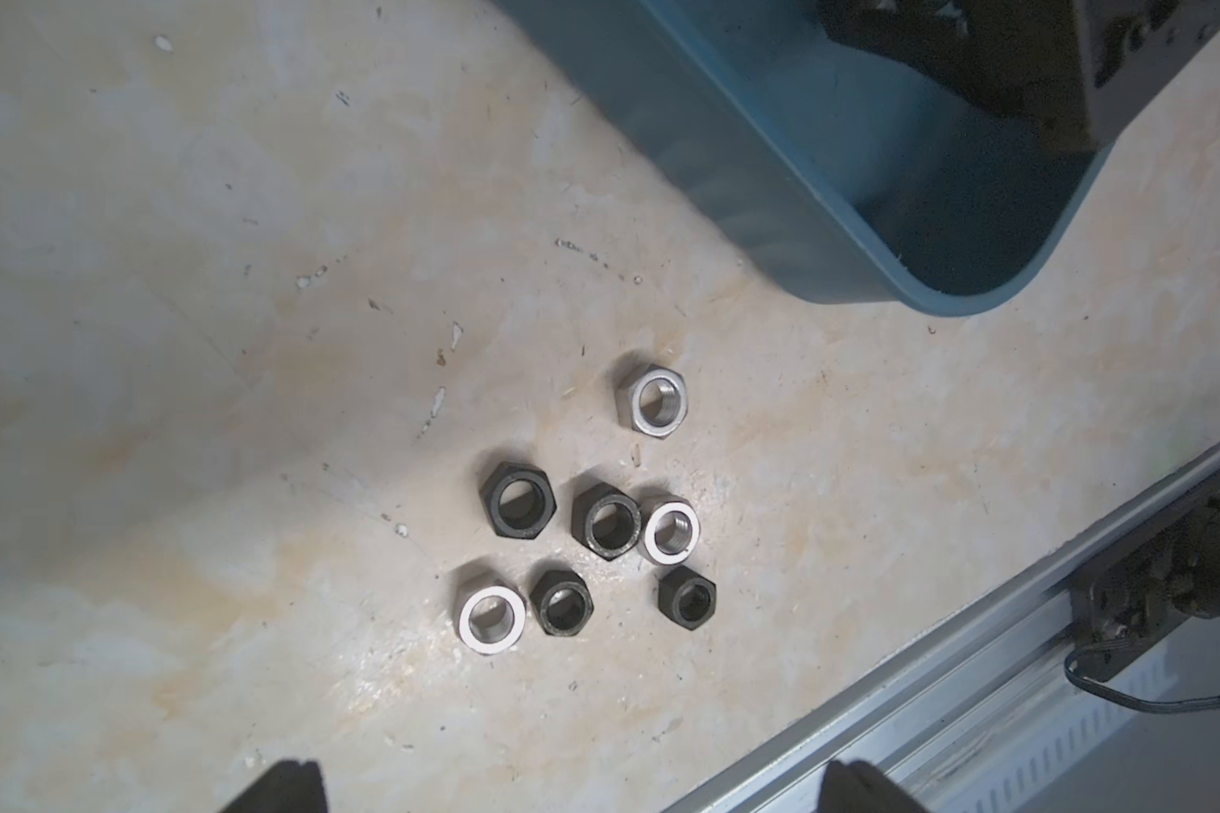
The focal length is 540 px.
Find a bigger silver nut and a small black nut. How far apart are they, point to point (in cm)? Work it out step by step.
Bigger silver nut: pixel (652, 395), depth ≈ 20.5 cm
Small black nut: pixel (604, 516), depth ≈ 20.5 cm
Offset across the image ≈ 4.7 cm
Depth offset = 20.5 - 20.5 = 0.0 cm
Straight-line distance = √(offset across the image² + depth offset²) = √(4.7² + 0.0²) = 4.7 cm
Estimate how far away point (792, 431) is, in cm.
23.0
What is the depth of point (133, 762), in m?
0.17
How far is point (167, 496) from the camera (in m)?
0.16
